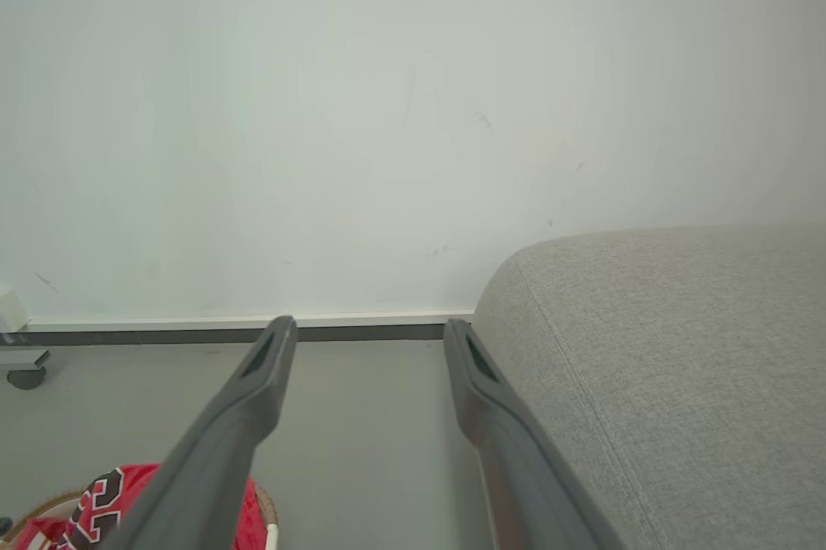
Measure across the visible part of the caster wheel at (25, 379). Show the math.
Real span: about 7.6 cm
Edge pixels: (7, 381), (45, 377)
Apparent span = sqrt((45 - 7)^2 + (381 - 377)^2) = 38 px
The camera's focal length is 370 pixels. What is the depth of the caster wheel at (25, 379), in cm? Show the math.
Depth = focal length * real span / apparent span = 370 * 7.6 / 38 = 74.0 cm
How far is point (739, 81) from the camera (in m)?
0.495
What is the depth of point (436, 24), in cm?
49.5
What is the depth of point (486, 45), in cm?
50.5
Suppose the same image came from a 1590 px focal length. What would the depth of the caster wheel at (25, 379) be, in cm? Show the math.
Depth = focal length * real span / apparent span = 1590 * 7.6 / 38 = 318.0 cm
